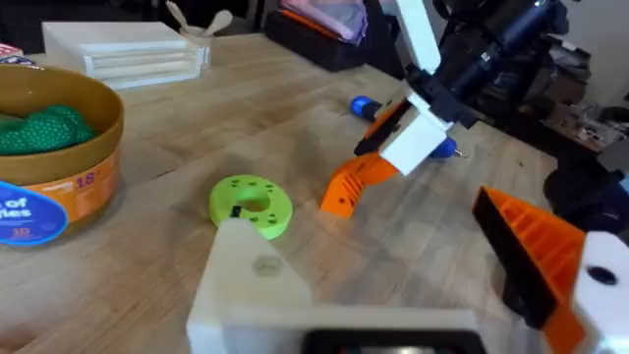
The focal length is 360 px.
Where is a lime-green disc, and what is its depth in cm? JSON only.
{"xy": [246, 191], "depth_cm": 40.1}
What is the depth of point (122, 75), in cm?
53.2
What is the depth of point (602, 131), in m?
1.919
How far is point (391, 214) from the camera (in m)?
0.477
